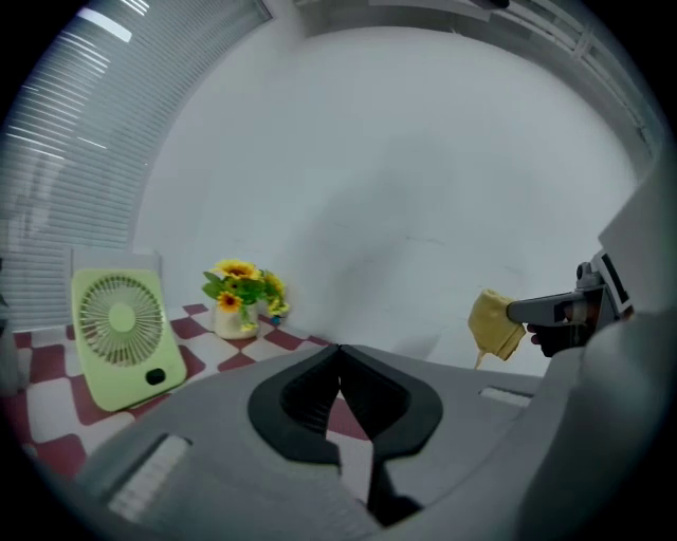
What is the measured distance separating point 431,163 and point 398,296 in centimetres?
35.7

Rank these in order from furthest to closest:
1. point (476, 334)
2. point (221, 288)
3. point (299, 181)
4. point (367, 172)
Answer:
point (299, 181)
point (367, 172)
point (221, 288)
point (476, 334)

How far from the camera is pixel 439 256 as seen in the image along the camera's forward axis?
0.333m

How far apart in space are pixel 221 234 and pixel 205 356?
45.4 cm

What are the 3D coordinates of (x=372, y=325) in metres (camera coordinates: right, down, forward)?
(0.082, 0.138, 0.366)

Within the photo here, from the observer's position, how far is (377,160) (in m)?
0.374

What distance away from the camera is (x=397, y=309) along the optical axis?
0.353 metres

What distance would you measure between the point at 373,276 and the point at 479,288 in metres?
0.260

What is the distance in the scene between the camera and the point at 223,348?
9.44 inches

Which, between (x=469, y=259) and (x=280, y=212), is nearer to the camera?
(x=469, y=259)

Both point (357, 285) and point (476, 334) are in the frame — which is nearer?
point (476, 334)

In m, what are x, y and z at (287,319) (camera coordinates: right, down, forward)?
(-0.144, 0.143, 0.424)

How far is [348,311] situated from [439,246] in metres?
0.266

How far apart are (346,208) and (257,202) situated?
0.296m

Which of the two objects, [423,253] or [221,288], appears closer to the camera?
[221,288]

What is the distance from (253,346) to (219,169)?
0.715m

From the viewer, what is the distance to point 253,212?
1.522 ft

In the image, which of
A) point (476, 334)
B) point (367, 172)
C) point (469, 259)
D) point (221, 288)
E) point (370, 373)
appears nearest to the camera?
point (370, 373)

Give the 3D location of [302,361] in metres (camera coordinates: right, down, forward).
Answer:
(-0.020, 0.052, 0.080)

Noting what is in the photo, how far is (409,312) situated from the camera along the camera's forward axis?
13.60 inches

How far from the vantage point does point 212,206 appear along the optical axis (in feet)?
1.708

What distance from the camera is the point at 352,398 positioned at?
8.7 cm

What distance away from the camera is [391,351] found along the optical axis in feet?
1.149
